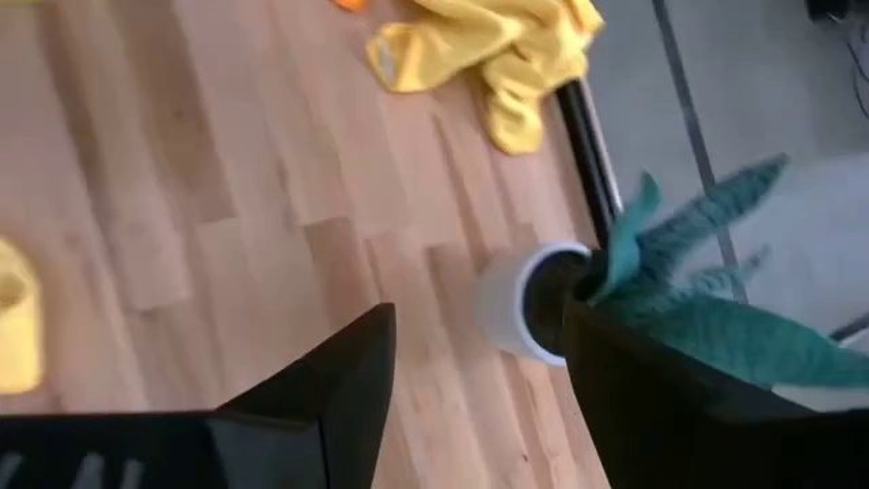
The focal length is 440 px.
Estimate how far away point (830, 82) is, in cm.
216.1
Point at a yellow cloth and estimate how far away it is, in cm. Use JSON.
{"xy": [19, 284], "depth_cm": 26.2}
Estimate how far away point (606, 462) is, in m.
0.083
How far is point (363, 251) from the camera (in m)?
0.368
